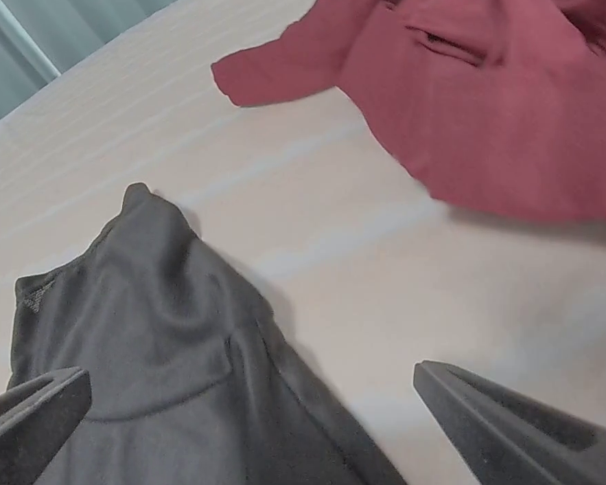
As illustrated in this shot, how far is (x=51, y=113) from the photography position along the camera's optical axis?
1.926ft

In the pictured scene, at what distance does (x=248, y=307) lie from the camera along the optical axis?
0.153 metres

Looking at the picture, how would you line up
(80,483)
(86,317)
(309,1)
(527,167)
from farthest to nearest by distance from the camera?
(309,1) > (86,317) > (80,483) > (527,167)

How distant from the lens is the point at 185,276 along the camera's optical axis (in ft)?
0.581

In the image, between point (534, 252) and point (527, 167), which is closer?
point (527, 167)

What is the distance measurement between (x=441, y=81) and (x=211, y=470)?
0.172m

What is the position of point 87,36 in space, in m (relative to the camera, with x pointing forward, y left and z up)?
(1.048, 0.806, 0.777)

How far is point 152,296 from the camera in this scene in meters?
0.174

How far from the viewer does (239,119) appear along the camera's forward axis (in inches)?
10.46

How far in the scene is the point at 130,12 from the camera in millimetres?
1022

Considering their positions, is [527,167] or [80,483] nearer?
[527,167]

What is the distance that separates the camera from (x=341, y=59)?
0.218 metres

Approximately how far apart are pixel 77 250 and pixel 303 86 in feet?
0.705

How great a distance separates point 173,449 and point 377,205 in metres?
0.141

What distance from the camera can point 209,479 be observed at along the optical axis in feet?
0.389

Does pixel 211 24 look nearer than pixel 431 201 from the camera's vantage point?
No

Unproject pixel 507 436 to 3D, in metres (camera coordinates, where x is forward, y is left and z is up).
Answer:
(0.064, -0.042, -0.039)

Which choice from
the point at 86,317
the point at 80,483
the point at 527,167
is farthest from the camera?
the point at 86,317

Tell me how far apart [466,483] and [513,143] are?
0.107 metres

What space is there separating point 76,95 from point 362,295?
2.311 feet

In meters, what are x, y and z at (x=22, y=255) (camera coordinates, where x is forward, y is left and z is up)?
(0.278, 0.266, -0.020)

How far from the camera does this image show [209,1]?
586 mm

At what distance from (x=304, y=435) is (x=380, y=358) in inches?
1.53
